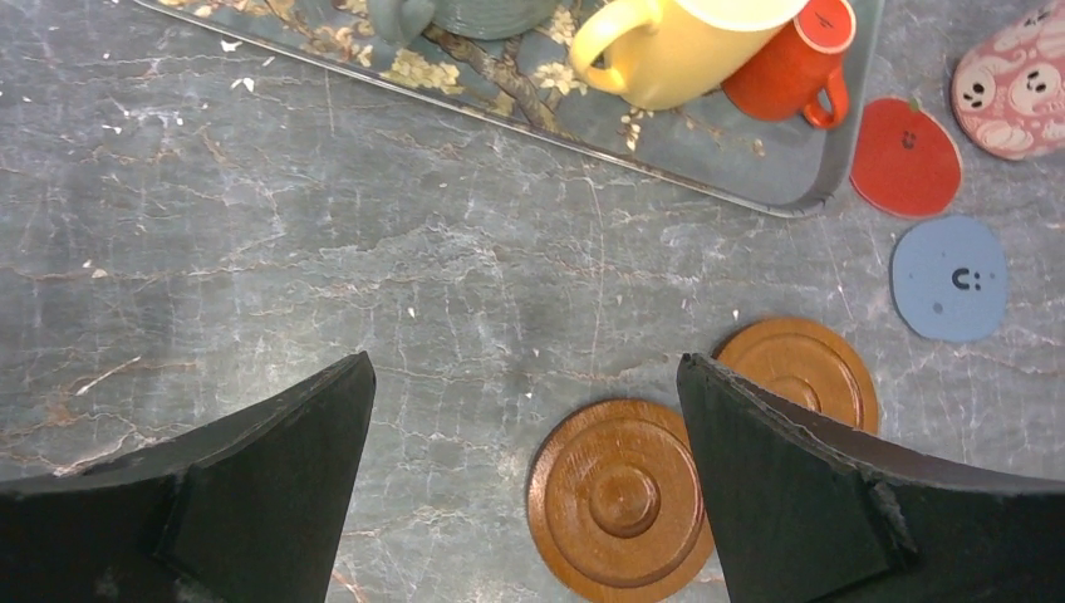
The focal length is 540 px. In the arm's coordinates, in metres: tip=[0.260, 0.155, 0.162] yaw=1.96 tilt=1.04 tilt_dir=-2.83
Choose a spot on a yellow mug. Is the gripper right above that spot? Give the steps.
Yellow mug: pixel (678, 44)
Going straight down, the gripper lands at: (492, 375)
Error right in the picture ≈ 0.079 m
Error up in the picture ≈ 0.148 m
Picture right, in the arm's axes = (cos(yaw), sin(yaw)) = (cos(1.96), sin(1.96)) = (-0.379, 0.925)
Picture up, in the arm's axes = (-sin(yaw), cos(yaw)) = (-0.925, -0.379)
Move = error right × picture right + error up × picture up = 0.079 × (-0.379, 0.925) + 0.148 × (-0.925, -0.379) = (-0.167, 0.017) m
Target = tip + move = (0.260, 0.155) + (-0.167, 0.017) = (0.093, 0.172) m
Length of the move = √((-0.167)² + 0.017²) = 0.168 m
Lined up (within 0.02 m)? 0.168 ≥ 0.02, so no
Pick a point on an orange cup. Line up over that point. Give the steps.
Orange cup: pixel (785, 76)
Going straight down, the gripper lands at: (492, 375)
Error right in the picture ≈ 0.161 m
Error up in the picture ≈ 0.165 m
Picture right, in the arm's axes = (cos(yaw), sin(yaw)) = (cos(1.96), sin(1.96)) = (-0.379, 0.925)
Picture up, in the arm's axes = (-sin(yaw), cos(yaw)) = (-0.925, -0.379)
Move = error right × picture right + error up × picture up = 0.161 × (-0.379, 0.925) + 0.165 × (-0.925, -0.379) = (-0.214, 0.086) m
Target = tip + move = (0.260, 0.155) + (-0.214, 0.086) = (0.046, 0.241) m
Length of the move = √((-0.214)² + 0.086²) = 0.231 m
Lined up to begin with (within 0.02 m)? 0.231 ≥ 0.02, so no
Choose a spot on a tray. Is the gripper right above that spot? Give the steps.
Tray: pixel (754, 170)
Going straight down, the gripper lands at: (492, 375)
Error right in the picture ≈ 0.161 m
Error up in the picture ≈ 0.126 m
Picture right, in the arm's axes = (cos(yaw), sin(yaw)) = (cos(1.96), sin(1.96)) = (-0.379, 0.925)
Picture up, in the arm's axes = (-sin(yaw), cos(yaw)) = (-0.925, -0.379)
Move = error right × picture right + error up × picture up = 0.161 × (-0.379, 0.925) + 0.126 × (-0.925, -0.379) = (-0.178, 0.101) m
Target = tip + move = (0.260, 0.155) + (-0.178, 0.101) = (0.082, 0.256) m
Length of the move = √((-0.178)² + 0.101²) = 0.205 m
Lined up (within 0.02 m)? 0.205 ≥ 0.02, so no
